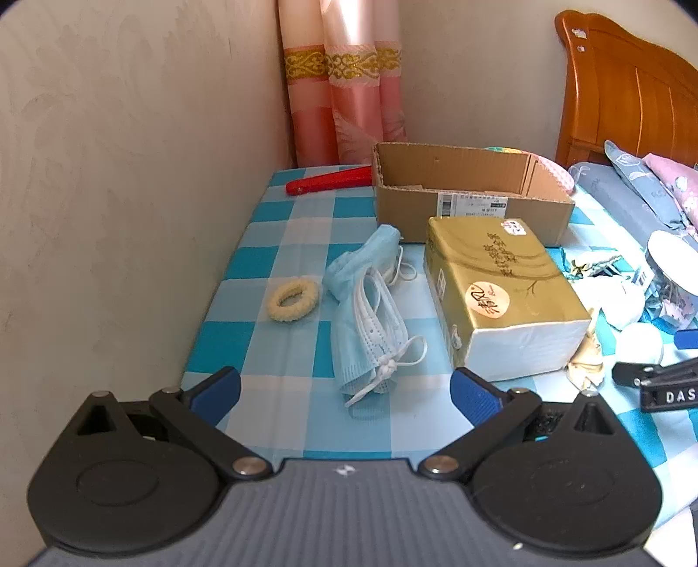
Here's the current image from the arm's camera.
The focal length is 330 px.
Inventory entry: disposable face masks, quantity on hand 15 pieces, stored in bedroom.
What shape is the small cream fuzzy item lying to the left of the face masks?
Ring
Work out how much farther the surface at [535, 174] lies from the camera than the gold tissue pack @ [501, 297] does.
Approx. 0.173m.
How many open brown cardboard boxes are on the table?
Just one
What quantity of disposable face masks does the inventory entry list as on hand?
The entry lists 15 pieces on hand.
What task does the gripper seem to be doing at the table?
It seems to be reaching in to pick up or tidy items on the table.
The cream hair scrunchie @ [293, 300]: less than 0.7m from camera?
Yes.
